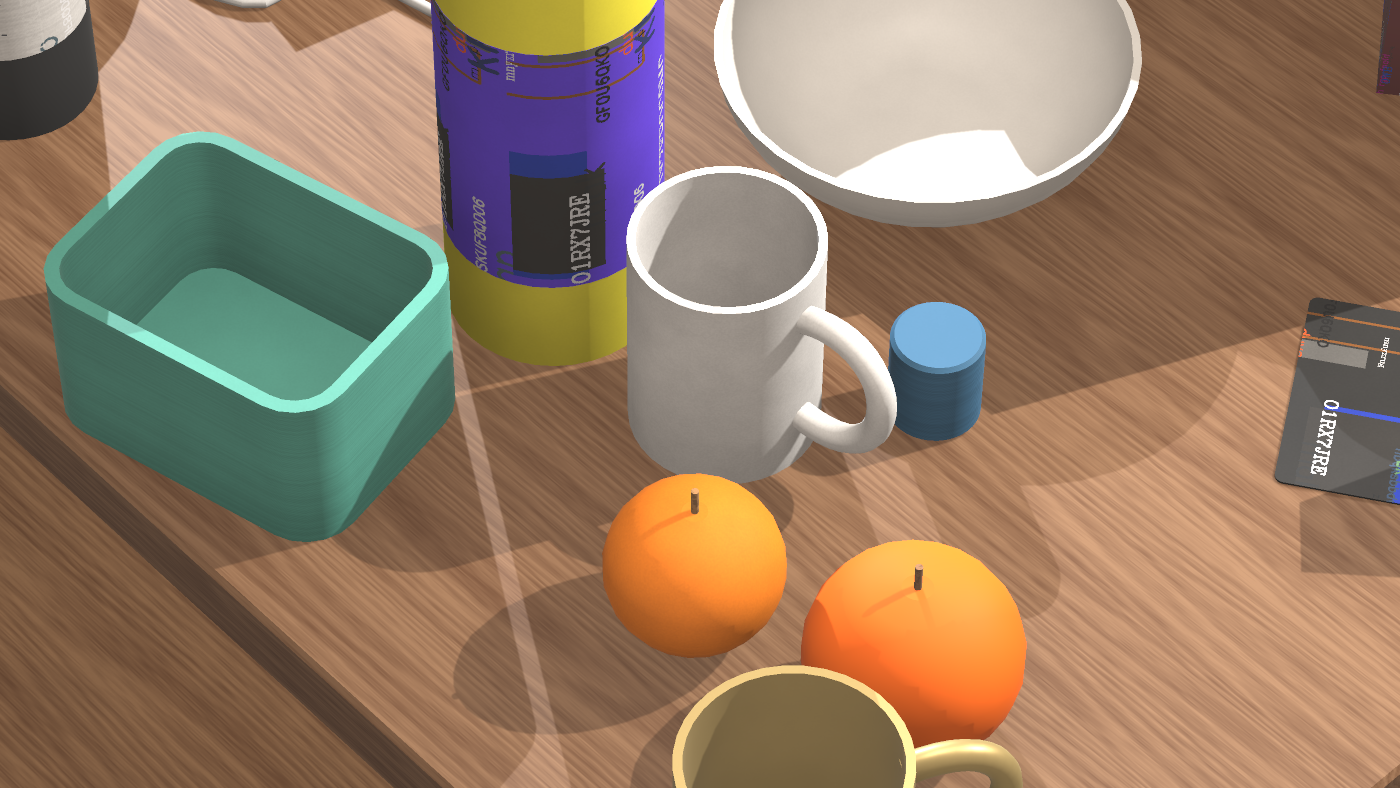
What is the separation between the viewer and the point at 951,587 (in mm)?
1416

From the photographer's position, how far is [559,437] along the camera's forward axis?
1.540 meters

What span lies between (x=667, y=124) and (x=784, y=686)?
31.7 centimetres

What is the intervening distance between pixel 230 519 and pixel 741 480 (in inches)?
6.74

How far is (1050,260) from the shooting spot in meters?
1.595

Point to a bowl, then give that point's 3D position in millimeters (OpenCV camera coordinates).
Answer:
[928,98], at (82, -107, 1641)

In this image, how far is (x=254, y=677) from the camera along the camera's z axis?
2.238 metres

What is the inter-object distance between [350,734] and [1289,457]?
33.0cm

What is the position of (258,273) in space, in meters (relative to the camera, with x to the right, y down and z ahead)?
(-0.153, -0.042, 1.576)

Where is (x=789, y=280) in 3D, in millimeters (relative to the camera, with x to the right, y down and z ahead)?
(30, -38, 1530)

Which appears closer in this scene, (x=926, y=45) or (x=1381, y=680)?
(x=1381, y=680)

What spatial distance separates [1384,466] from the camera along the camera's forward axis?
5.028ft

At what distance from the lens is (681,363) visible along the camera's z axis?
1486mm

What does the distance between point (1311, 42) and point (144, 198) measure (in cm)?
43.7

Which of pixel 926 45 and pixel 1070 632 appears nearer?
pixel 1070 632

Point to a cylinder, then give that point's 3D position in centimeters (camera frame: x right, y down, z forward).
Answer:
(937, 370), at (7.9, -0.8, 151.2)

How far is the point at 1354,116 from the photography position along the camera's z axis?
1.642 m

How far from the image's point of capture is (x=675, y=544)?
56.76 inches
